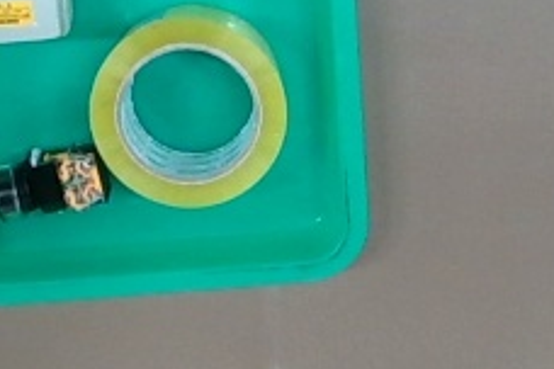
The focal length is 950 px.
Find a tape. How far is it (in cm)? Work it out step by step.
Location: (173, 178)
Edges: (101, 155), (275, 68)
Apparent size = √((275 − 101)² + (155 − 68)²) = 195 px
Physical size ≈ 11.0 cm
Distance from the camera = focal length × physical size ÷ apparent size = 950 × 11.0 ÷ 195 = 53.6 cm
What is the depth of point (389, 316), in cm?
61.0
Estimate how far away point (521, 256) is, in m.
0.601
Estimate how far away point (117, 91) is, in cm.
52.5
